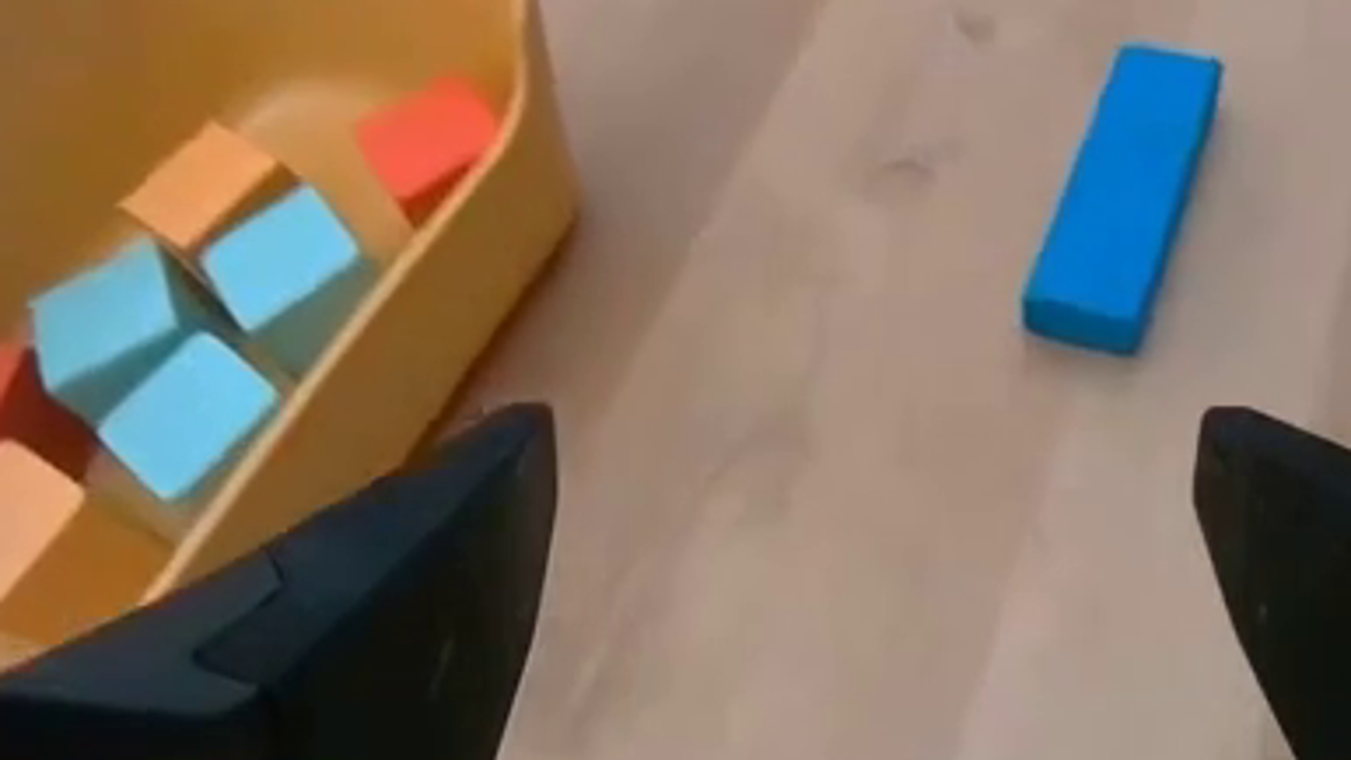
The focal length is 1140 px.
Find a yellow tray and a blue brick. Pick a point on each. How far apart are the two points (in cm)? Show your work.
Yellow tray: at (145, 8), depth ≈ 29.1 cm
Blue brick: at (1100, 264), depth ≈ 23.4 cm
Gap across the image ≈ 23.9 cm
Depth gap = 29.1 - 23.4 = 5.7 cm
Straight-line distance = √(gap across the image² + depth gap²) = √(23.9² + 5.7²) = 24.6 cm
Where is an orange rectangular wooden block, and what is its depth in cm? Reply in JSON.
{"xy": [36, 562], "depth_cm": 21.5}
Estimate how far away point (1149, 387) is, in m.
0.23
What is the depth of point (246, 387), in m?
0.23
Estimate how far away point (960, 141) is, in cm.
27.8
